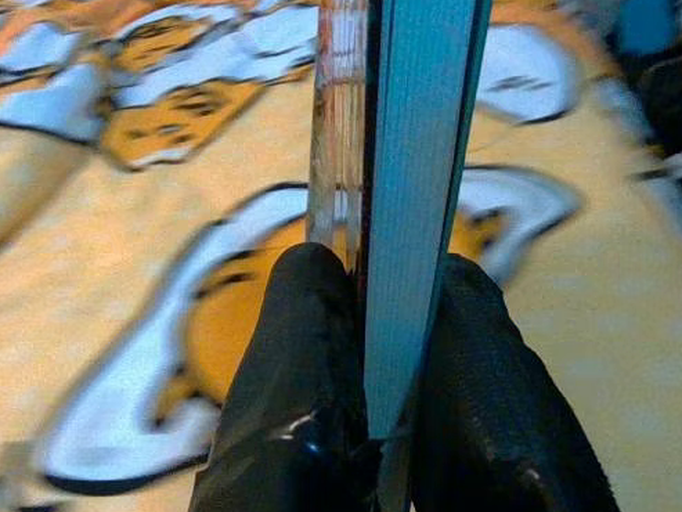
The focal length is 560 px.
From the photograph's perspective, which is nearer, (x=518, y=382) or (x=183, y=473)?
(x=518, y=382)

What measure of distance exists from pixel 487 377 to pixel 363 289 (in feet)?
0.055

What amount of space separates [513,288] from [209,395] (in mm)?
139

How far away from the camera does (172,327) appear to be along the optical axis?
265 millimetres

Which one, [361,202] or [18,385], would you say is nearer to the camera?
[361,202]

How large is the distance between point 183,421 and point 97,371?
0.055 m

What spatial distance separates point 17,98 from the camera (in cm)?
38.1

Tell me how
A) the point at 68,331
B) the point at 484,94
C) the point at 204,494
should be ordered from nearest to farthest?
the point at 204,494, the point at 68,331, the point at 484,94

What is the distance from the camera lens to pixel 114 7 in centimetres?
66.2

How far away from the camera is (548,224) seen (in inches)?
10.79

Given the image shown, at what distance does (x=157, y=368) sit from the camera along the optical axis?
252 millimetres

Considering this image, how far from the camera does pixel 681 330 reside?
239mm

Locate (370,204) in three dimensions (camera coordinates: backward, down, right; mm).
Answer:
(-63, -6, 3)

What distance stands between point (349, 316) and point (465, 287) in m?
0.017

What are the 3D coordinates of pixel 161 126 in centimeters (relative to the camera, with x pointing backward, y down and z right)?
(-41.7, -9.7, -13.6)

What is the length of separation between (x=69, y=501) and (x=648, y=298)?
254mm

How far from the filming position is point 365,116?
6.1 cm

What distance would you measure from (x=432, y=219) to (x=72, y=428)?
0.764ft

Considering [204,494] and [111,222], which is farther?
[111,222]

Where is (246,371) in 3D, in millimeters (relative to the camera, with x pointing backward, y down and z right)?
(-66, 13, -11)

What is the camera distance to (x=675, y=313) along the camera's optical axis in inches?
9.64

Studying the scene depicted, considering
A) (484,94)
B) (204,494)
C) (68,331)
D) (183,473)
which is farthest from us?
(484,94)

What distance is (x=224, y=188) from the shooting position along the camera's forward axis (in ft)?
1.101
